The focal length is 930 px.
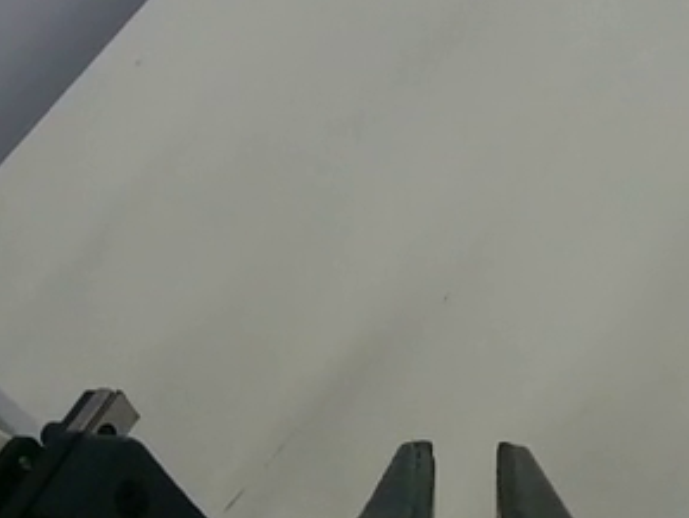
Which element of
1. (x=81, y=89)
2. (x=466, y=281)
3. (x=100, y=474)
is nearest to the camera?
(x=100, y=474)

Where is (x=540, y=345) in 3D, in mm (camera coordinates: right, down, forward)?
(102, 45, 476)

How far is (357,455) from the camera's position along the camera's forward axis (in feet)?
1.60

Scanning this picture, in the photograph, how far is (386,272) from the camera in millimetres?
522

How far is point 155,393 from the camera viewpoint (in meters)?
0.54

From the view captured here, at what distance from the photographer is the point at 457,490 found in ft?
1.51

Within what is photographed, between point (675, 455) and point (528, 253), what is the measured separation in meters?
0.13

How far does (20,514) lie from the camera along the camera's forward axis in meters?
0.17

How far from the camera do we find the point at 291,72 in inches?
23.46

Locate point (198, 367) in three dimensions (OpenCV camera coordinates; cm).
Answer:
(-8.1, 6.2, 53.8)

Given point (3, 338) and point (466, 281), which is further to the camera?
point (3, 338)

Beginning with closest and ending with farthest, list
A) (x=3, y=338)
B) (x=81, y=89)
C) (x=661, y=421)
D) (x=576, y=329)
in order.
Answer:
(x=661, y=421)
(x=576, y=329)
(x=3, y=338)
(x=81, y=89)

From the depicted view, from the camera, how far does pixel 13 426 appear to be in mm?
563

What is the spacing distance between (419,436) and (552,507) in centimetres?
37.6

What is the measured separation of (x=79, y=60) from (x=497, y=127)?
12.33 inches

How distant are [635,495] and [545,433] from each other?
55 mm

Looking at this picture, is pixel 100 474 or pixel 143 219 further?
pixel 143 219

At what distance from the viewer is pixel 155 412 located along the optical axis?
535 millimetres

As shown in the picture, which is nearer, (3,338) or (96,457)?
(96,457)

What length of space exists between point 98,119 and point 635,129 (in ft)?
1.11

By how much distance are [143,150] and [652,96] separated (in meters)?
0.31

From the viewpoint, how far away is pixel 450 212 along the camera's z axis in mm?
523

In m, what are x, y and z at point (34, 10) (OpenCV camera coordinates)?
(-0.195, -0.157, 0.644)
